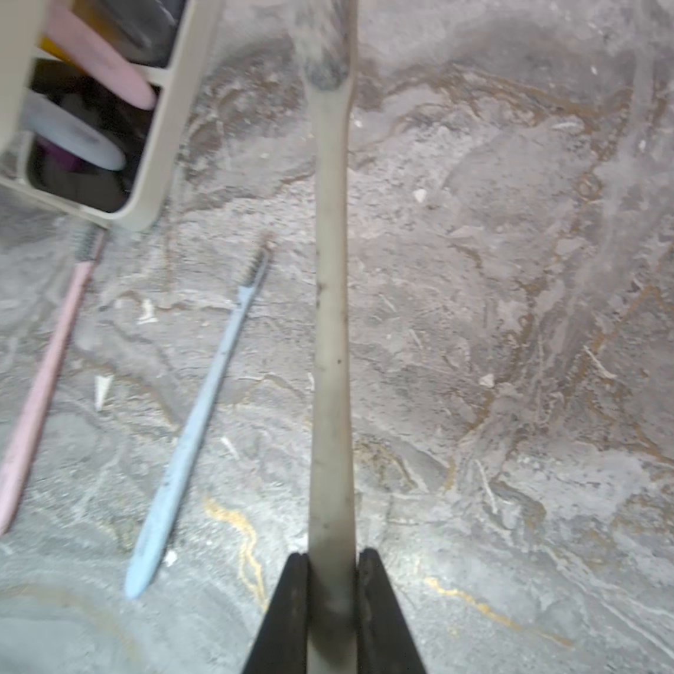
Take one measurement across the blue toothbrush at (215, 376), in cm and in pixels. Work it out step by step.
Physical size ≈ 19.3 cm
Opposite edges: (131, 598), (266, 242)
Size in the image = √((266 − 131)² + (598 − 242)²) = 381 px
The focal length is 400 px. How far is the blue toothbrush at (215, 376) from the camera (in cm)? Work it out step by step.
Depth = focal length × physical size / size in the image = 400 × 19.3 / 381 = 20.3 cm
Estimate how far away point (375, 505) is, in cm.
19.2
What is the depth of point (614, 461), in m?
0.17
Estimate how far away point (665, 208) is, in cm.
16.8
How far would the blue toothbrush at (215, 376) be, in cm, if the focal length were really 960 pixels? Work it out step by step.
Depth = focal length × physical size / size in the image = 960 × 19.3 / 381 = 48.6 cm
